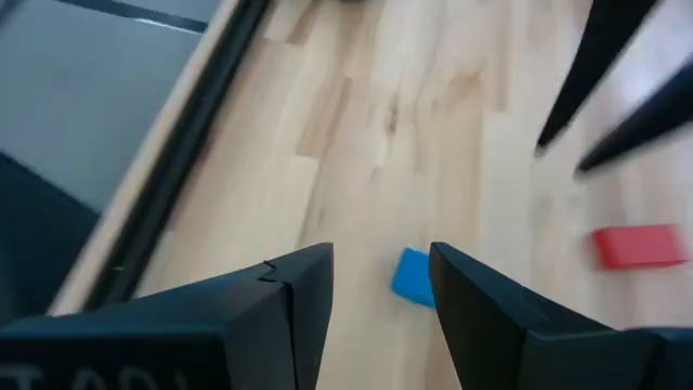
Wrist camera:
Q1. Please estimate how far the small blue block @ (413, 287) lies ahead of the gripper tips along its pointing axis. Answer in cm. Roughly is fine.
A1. 12

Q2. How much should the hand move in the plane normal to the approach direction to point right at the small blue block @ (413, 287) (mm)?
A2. 34 to the right; 89 down

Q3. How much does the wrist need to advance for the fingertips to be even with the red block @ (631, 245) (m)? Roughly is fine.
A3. 0.15

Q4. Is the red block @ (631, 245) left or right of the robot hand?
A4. right

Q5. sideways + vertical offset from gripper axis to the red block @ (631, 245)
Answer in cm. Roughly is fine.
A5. 21 to the right; 7 down

